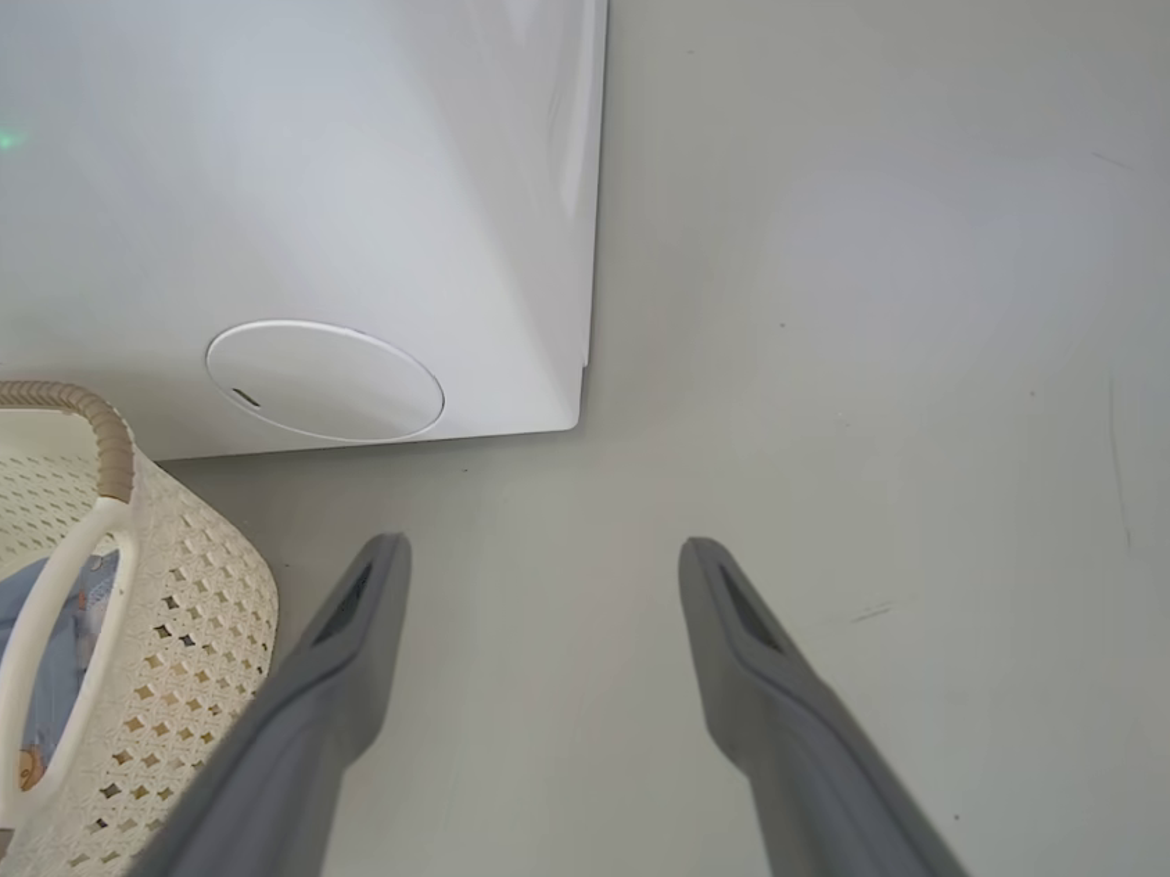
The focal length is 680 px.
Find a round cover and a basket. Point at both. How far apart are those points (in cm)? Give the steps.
Round cover: at (325, 381), depth ≈ 32.2 cm
Basket: at (191, 596), depth ≈ 28.4 cm
Offset across the image ≈ 10.4 cm
Depth offset = 32.2 - 28.4 = 3.8 cm
Total distance = √(offset across the image² + depth offset²) = √(10.4² + 3.8²) = 11.1 cm
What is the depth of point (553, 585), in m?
0.333
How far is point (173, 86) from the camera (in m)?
0.179
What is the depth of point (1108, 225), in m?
0.328
